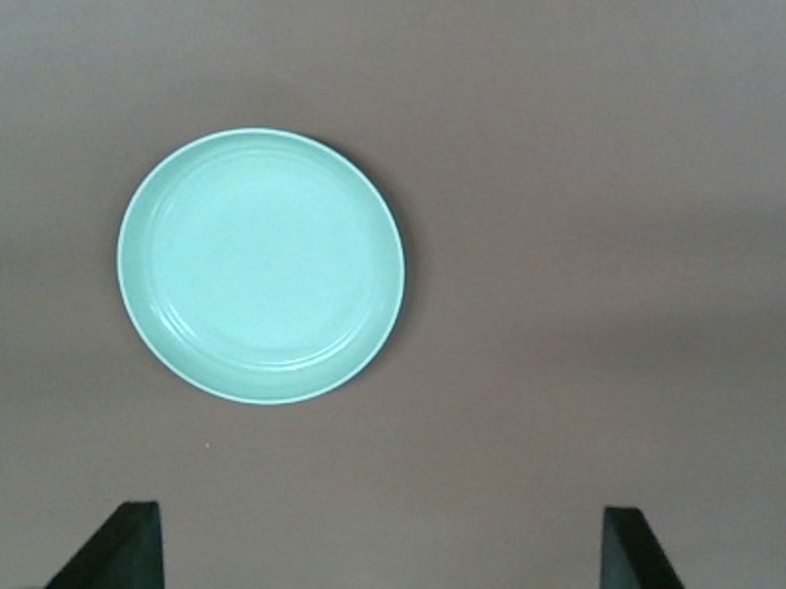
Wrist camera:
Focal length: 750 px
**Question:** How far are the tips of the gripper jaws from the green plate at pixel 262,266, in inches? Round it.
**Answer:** 16

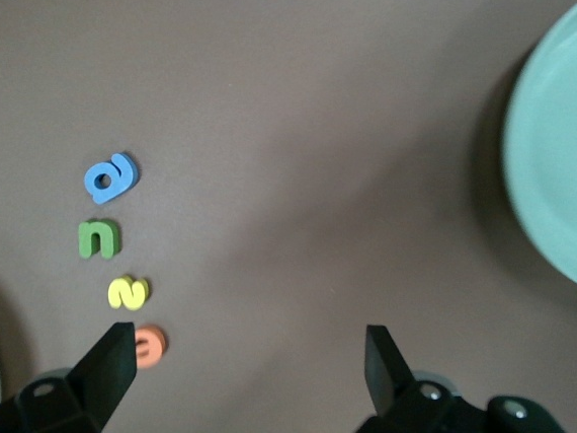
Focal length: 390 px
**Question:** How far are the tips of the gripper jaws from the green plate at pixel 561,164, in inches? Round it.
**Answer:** 9

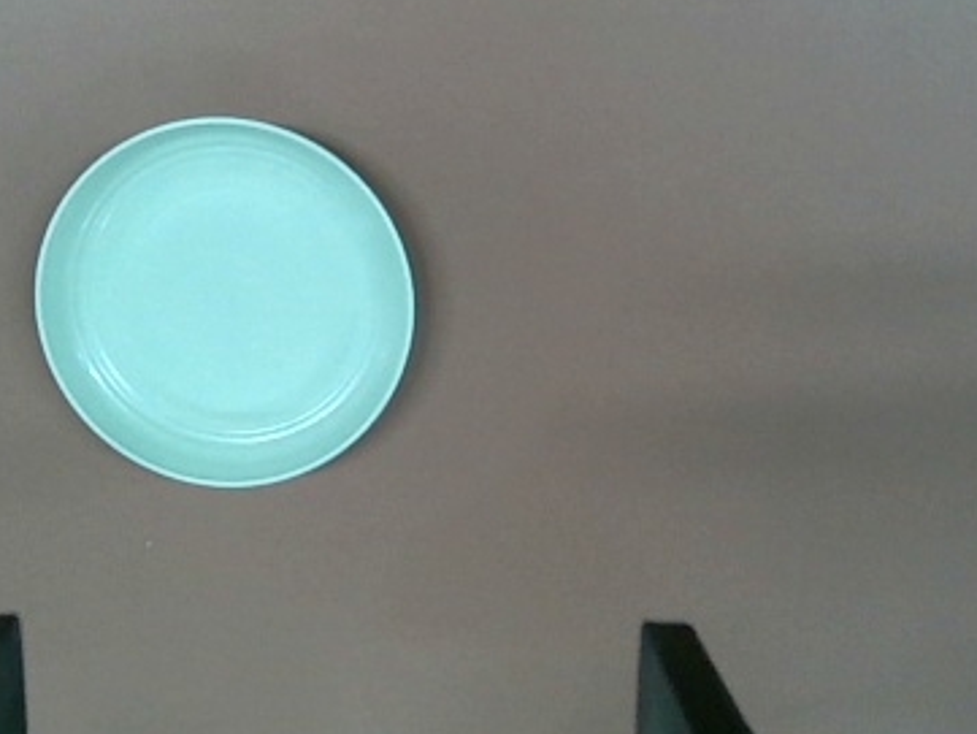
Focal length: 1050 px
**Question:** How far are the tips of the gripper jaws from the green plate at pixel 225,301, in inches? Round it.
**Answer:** 16

